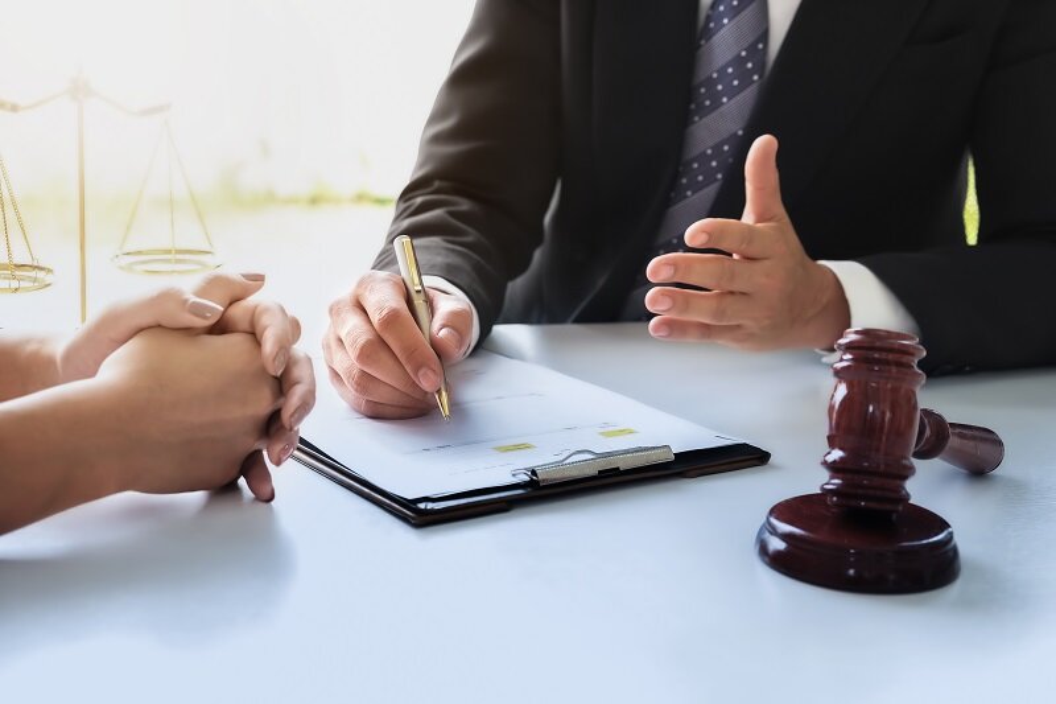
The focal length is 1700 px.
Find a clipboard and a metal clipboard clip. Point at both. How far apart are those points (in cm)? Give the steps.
Clipboard: at (539, 478), depth: about 94.5 cm
Metal clipboard clip: at (594, 464), depth: about 96.5 cm
Gap in the image plane: about 3.2 cm
Depth gap = 96.5 - 94.5 = 2.0 cm
Straight-line distance = sqrt(gap in the image plane^2 + depth gap^2) = sqrt(3.2^2 + 2.0^2) = 3.8 cm
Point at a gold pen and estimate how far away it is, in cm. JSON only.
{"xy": [420, 307], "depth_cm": 115.5}
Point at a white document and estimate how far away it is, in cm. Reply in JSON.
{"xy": [491, 429], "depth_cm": 105.5}
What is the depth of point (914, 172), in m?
1.645
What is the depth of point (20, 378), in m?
1.004
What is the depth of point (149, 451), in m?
0.904
